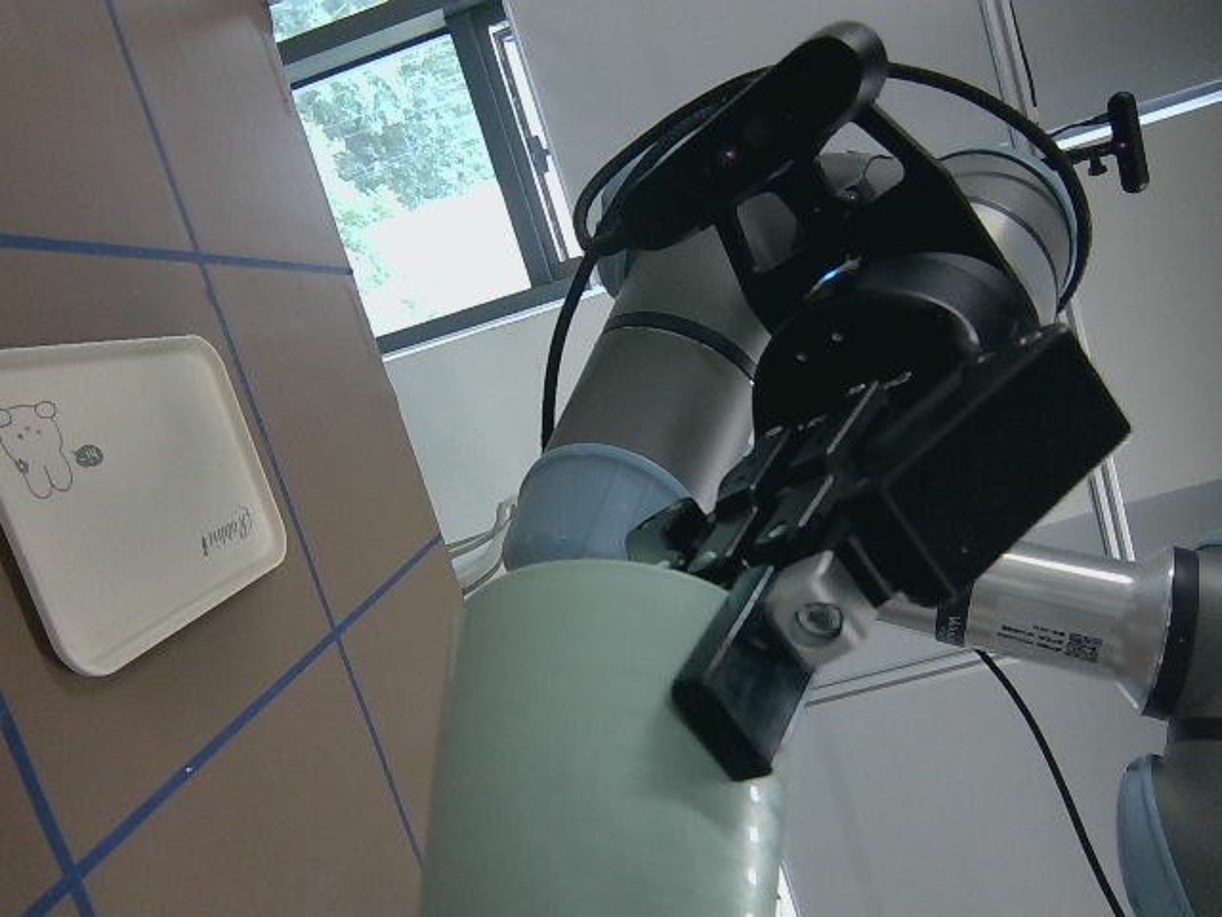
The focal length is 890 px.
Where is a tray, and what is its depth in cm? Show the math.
Position in the image: (138, 505)
Edges: (75, 344), (181, 627)
Size in pixels = sqrt((181 - 75)^2 + (627 - 344)^2) = 302 px
Real size: about 22.5 cm
Depth = focal length * real size / size in pixels = 890 * 22.5 / 302 = 66.3 cm
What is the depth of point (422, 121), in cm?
255.0
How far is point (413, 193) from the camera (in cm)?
259.4
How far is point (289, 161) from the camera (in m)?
1.143
